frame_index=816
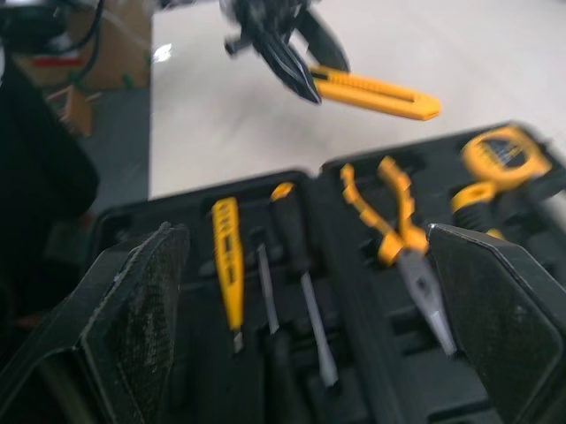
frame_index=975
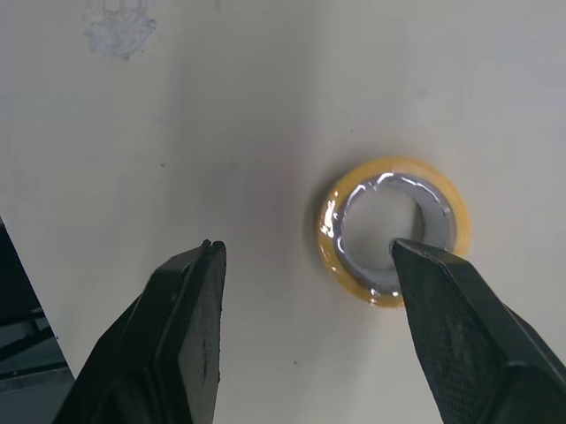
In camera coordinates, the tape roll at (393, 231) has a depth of 10.8 centimetres.
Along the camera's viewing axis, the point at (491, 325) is 6.0 centimetres out.
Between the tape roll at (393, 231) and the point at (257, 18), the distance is 7.9 centimetres.
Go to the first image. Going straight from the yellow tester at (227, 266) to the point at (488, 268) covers 19.7 centimetres.
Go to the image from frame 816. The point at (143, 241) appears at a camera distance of 8.1 centimetres.
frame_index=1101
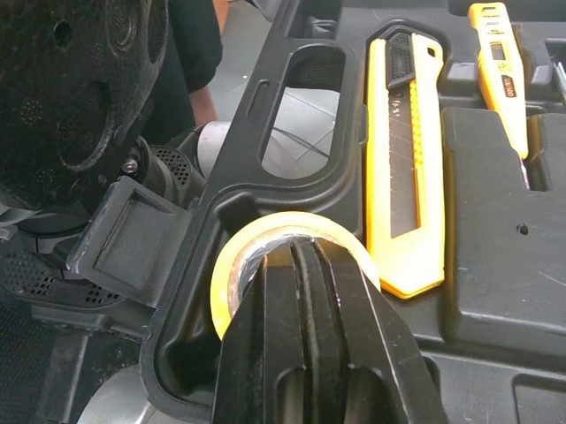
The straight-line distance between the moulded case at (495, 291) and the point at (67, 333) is 25.1 centimetres.
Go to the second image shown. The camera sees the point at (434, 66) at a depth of 10.7 centimetres.
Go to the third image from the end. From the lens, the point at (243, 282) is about 24.4 centimetres away.
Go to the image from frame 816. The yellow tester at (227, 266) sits 24.8 centimetres from the camera.
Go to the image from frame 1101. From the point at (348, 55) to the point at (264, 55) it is 3.7 centimetres.
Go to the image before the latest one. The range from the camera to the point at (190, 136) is 11.1 centimetres.
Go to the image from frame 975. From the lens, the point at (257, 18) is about 10.8 centimetres away.
